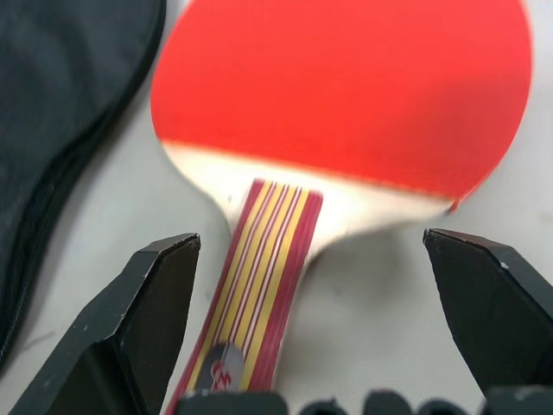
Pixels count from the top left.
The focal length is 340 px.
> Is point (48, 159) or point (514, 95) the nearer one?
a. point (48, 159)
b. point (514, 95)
b
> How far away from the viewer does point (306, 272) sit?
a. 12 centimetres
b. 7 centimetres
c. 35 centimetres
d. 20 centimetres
a
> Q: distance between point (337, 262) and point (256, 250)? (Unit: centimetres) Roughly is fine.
3 centimetres
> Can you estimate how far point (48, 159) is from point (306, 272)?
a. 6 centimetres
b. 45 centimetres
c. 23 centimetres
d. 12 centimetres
d
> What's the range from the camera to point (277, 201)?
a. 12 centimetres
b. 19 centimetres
a
